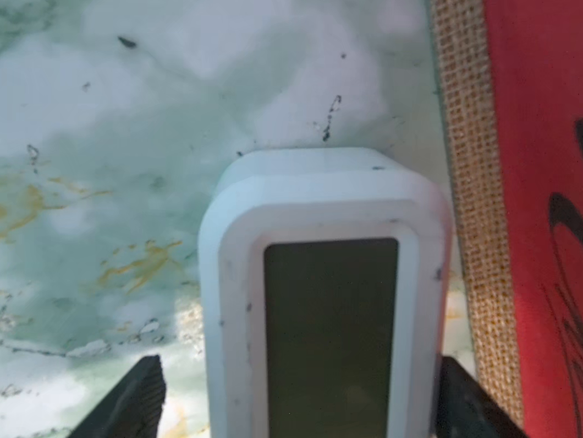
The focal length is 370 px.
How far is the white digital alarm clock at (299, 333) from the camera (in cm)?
8.0
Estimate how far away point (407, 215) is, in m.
0.075
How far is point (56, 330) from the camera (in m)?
0.100
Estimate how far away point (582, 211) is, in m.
0.079
